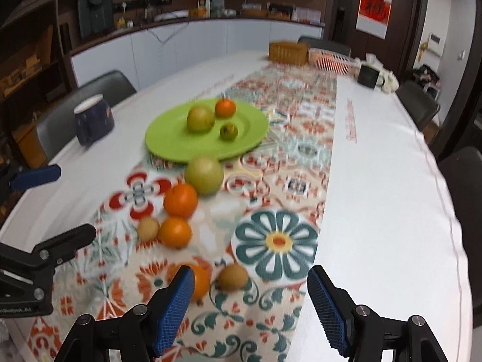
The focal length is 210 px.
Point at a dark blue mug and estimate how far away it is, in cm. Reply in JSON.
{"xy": [94, 120], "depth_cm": 31.2}
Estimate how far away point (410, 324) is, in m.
0.060
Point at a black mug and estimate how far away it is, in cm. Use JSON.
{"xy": [368, 75], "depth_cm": 62.4}
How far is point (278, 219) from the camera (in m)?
0.244
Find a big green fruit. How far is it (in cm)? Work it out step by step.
Location: (203, 175)
Opposite edges: (191, 160), (219, 189)
Apparent size = √((219 − 191)² + (189 − 160)²) = 40 px
Physical size ≈ 4.9 cm
Depth = focal length × physical size / apparent size = 210 × 4.9 / 40 = 25.7 cm
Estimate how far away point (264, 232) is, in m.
0.233
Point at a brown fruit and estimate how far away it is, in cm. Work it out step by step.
Location: (233, 277)
Opposite edges: (221, 271), (243, 287)
Apparent size = √((243 − 221)² + (287 − 271)²) = 27 px
Physical size ≈ 2.5 cm
Depth = focal length × physical size / apparent size = 210 × 2.5 / 27 = 19.4 cm
